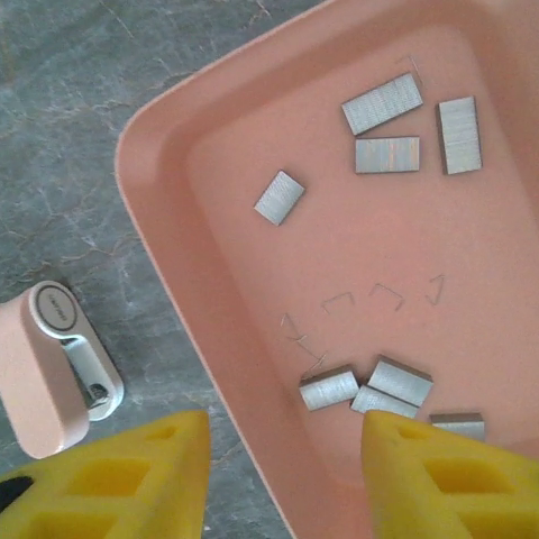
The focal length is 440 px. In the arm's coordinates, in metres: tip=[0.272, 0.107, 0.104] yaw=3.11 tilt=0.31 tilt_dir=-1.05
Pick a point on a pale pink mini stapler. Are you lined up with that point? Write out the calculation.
Pale pink mini stapler: pixel (57, 381)
Where the gripper would land: (322, 310)
Gap right in the picture ≈ -0.099 m
Gap up in the picture ≈ -0.024 m
Picture right, in the arm's axes = (cos(yaw), sin(yaw)) = (cos(3.11), sin(3.11)) = (-1.000, 0.032)
Picture up, in the arm's axes = (-sin(yaw), cos(yaw)) = (-0.032, -1.000)
Move = gap right · picture right + gap up · picture up = -0.099 · (-1.000, 0.032) + (-0.024) · (-0.032, -1.000) = (0.100, 0.021) m
Goal = tip + move = (0.272, 0.107) + (0.100, 0.021) = (0.372, 0.128) m
Distance to move = √(0.100² + 0.021²) = 0.102 m
Lined up (within 0.02 m)? 0.102 ≥ 0.02, so no
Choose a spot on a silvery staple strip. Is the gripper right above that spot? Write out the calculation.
Silvery staple strip: pixel (394, 98)
Where the gripper would land: (322, 310)
Gap right in the picture ≈ 0.025 m
Gap up in the picture ≈ 0.081 m
Picture right, in the arm's axes = (cos(yaw), sin(yaw)) = (cos(3.11), sin(3.11)) = (-1.000, 0.032)
Picture up, in the arm's axes = (-sin(yaw), cos(yaw)) = (-0.032, -1.000)
Move = gap right · picture right + gap up · picture up = 0.025 · (-1.000, 0.032) + 0.081 · (-0.032, -1.000) = (-0.028, -0.080) m
Goal = tip + move = (0.272, 0.107) + (-0.028, -0.080) = (0.244, 0.027) m
Distance to move = √((-0.028)² + (-0.080)²) = 0.085 m
Lined up (within 0.02 m)? 0.085 ≥ 0.02, so no
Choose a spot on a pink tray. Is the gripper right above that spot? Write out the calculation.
Pink tray: pixel (509, 258)
Where the gripper would land: (322, 310)
Gap right in the picture ≈ 0.070 m
Gap up in the picture ≈ 0.023 m
Picture right, in the arm's axes = (cos(yaw), sin(yaw)) = (cos(3.11), sin(3.11)) = (-1.000, 0.032)
Picture up, in the arm's axes = (-sin(yaw), cos(yaw)) = (-0.032, -1.000)
Move = gap right · picture right + gap up · picture up = 0.070 · (-1.000, 0.032) + 0.023 · (-0.032, -1.000) = (-0.071, -0.021) m
Goal = tip + move = (0.272, 0.107) + (-0.071, -0.021) = (0.201, 0.086) m
Distance to move = √((-0.071)² + (-0.021)²) = 0.074 m
Lined up (within 0.02 m)? 0.074 ≥ 0.02, so no
